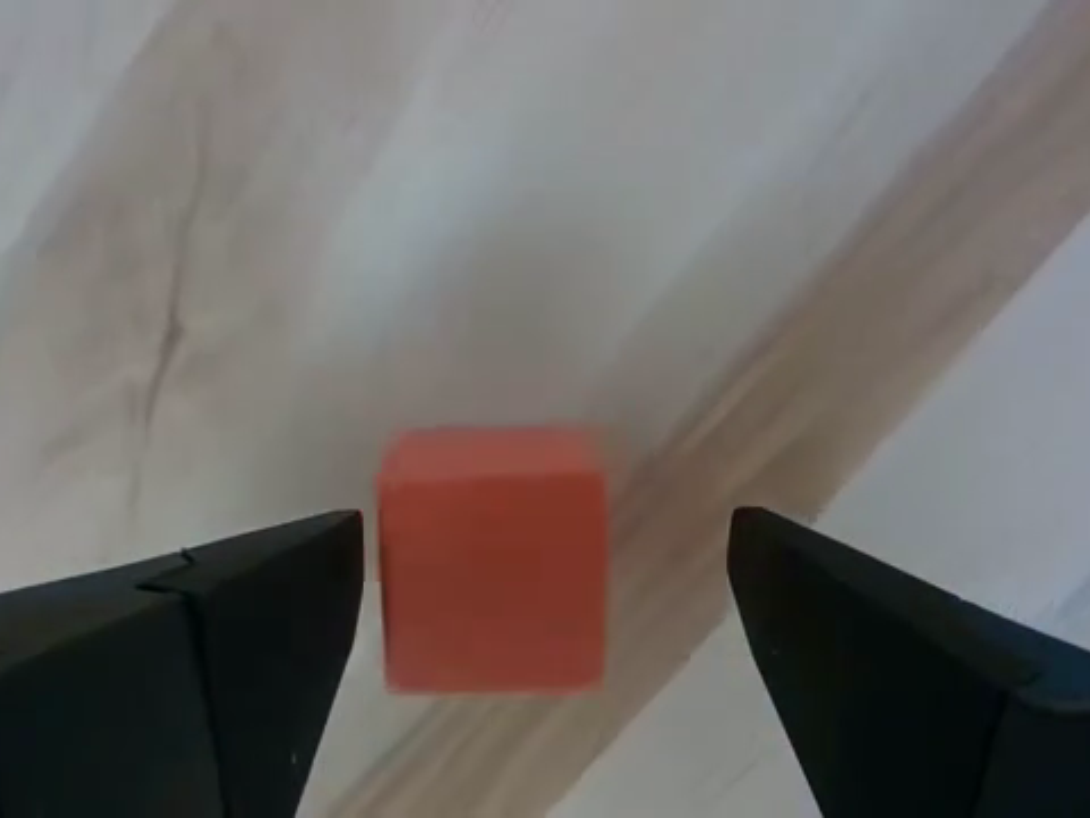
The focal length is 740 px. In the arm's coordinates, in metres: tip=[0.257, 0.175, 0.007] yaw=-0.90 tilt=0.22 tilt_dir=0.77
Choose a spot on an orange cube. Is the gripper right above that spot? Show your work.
Orange cube: pixel (491, 557)
Going straight down, the gripper lands at: (547, 544)
Offset right in the image ≈ -0.009 m
Offset up in the image ≈ 0.002 m
Image right, in the arm's axes = (cos(yaw), sin(yaw)) = (cos(-0.90), sin(-0.90)) = (0.622, -0.783)
Image up, in the arm's axes = (-sin(yaw), cos(yaw)) = (0.783, 0.622)
Move = offset right × image right + offset up × image up = -0.009 × (0.622, -0.783) + 0.002 × (0.783, 0.622) = (-0.004, 0.008) m
New position = tip + move = (0.257, 0.175) + (-0.004, 0.008) = (0.253, 0.183) m
Distance to move = √((-0.004)² + 0.008²) = 0.009 m
Lined up (within 0.02 m)? 0.009 < 0.02, so yes
